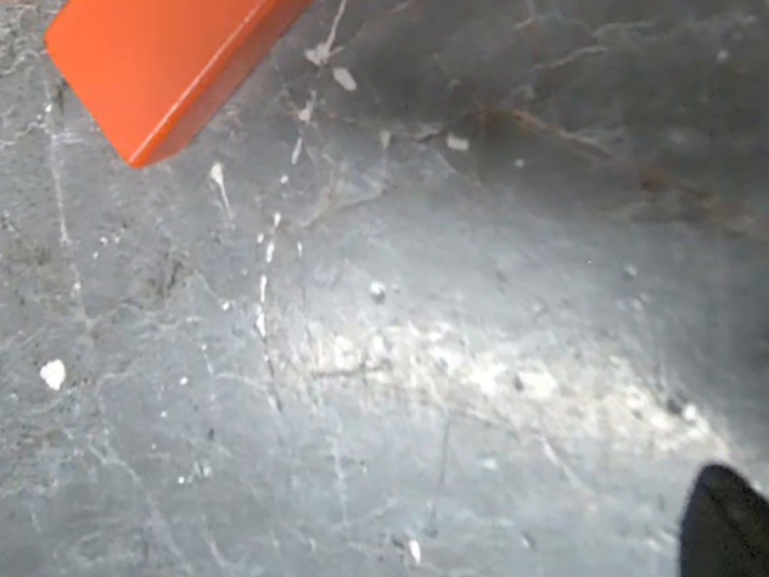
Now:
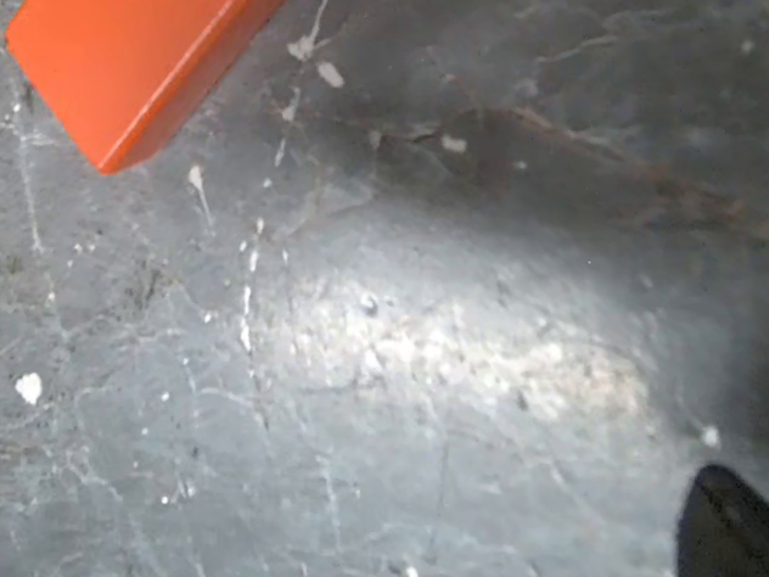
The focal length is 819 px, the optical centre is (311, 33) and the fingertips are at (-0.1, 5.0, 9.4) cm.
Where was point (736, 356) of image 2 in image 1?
[713, 337]
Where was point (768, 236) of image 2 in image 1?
[741, 228]
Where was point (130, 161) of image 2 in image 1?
[157, 157]
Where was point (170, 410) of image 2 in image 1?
[188, 394]
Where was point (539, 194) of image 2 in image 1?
[534, 189]
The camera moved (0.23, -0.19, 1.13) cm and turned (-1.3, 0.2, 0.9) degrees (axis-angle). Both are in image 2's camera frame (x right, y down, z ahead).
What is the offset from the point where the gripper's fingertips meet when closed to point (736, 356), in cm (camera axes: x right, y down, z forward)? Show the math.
In image 1: (713, 337)
Lens distortion: small
Corrected for the turn = (713, 337) rotated by (1.3, -0.2, -0.9) degrees = (711, 309)
Parallax in y = 309 - 356 = -47 px
Pixels from centre = 309 - 33 = 276 px
Depth = (focal length · move down - pixels from centre · move ahead) / parallax = (819 · (-0.19) - 276 · 1.13) / (-47) = (-155.61 - 311.88) / (-47) = -467.49 / (-47) = 9.9 cm
Right of the camera ≈ 5.2 cm
Down from the camera ≈ 3.7 cm
Offset = (right, down, depth) - fingertips = (5.2, 3.7, 9.9) - (-0.1, 5.0, 9.4) = (5.3, -1.3, 0.5) cm
Between the fingers? no
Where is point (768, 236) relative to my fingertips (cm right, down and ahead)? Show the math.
In image 1: (741, 228)
Lens distortion: small
Corrected for the turn = (741, 228) rotated by (1.3, -0.2, -0.9) degrees = (738, 201)
Parallax in y = 201 - 236 = -35 px
Pixels from centre = 201 - 33 = 168 px
Depth = (focal length · move down - pixels from centre · move ahead) / parallax = (819 · (-0.19) - 168 · 1.13) / (-35) = (-155.61 - 189.84) / (-35) = -345.45 / (-35) = 9.9 cm
Right of the camera ≈ 5.5 cm
Down from the camera ≈ 2.3 cm
Offset = (right, down, depth) - fingertips = (5.5, 2.3, 9.9) - (-0.1, 5.0, 9.4) = (5.6, -2.7, 0.5) cm
Between the fingers? no
